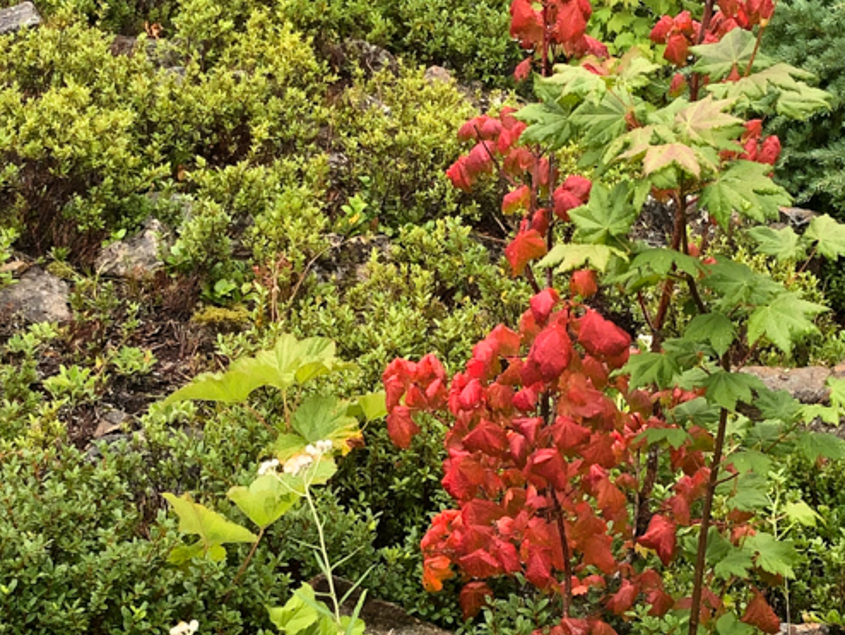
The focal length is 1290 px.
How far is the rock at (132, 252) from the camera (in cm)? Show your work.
Edge pixels: (99, 274), (170, 235)
Physical size ≈ 28.3 cm
Apparent size = √((170 − 99)² + (274 − 235)²) = 81 px
Distance from the camera = focal length × physical size / apparent size = 1290 × 28.3 / 81 = 450.7 cm
